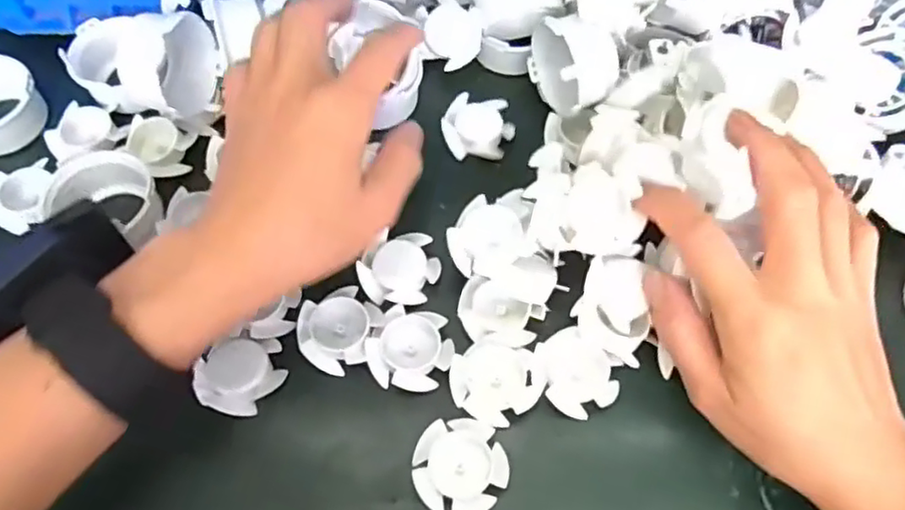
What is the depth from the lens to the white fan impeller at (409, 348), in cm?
30.7
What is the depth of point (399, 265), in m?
0.323
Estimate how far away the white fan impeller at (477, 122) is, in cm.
36.8
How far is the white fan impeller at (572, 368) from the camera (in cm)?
30.3
